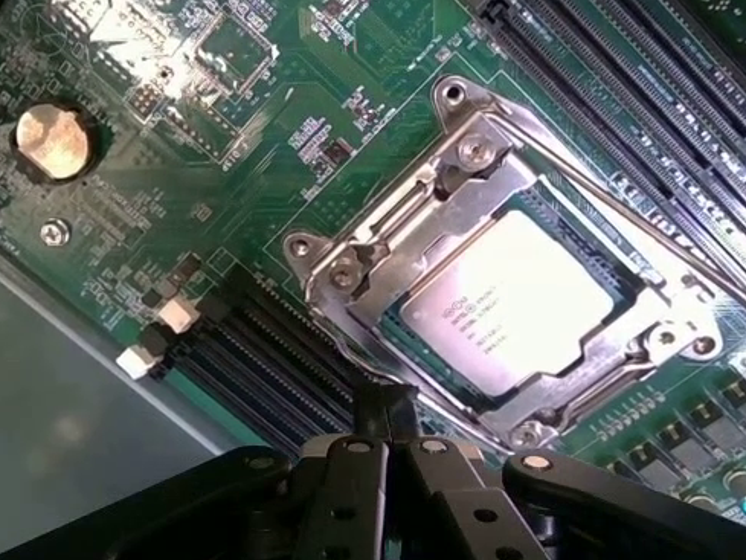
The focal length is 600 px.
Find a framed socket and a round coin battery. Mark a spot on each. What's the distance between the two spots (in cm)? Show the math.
Framed socket: at (519, 302), depth ≈ 15.3 cm
Round coin battery: at (52, 141), depth ≈ 15.6 cm
Difference in the image plane ≈ 12.8 cm
Depth difference = 15.6 - 15.3 = 0.3 cm
Distance = √(difference in the image plane² + depth difference²) = √(12.8² + 0.3²) = 12.8 cm
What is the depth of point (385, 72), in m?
0.145
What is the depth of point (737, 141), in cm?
13.7
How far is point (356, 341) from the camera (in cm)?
16.8
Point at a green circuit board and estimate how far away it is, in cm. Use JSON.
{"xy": [305, 29], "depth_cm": 14.4}
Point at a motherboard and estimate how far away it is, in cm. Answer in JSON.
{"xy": [154, 45], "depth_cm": 14.9}
